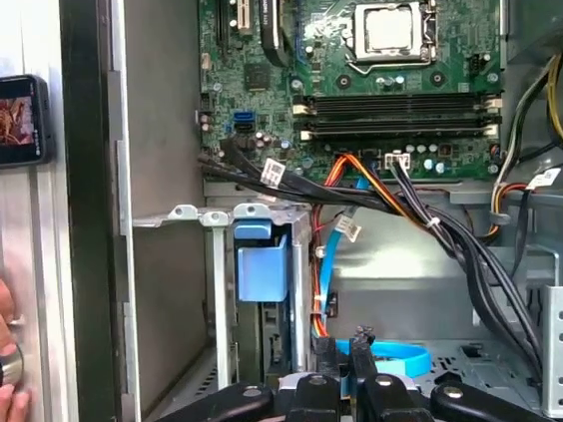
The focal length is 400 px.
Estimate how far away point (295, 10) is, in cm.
30.2
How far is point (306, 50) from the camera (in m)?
0.318
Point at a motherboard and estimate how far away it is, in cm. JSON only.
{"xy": [364, 55], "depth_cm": 31.6}
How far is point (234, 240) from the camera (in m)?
0.194
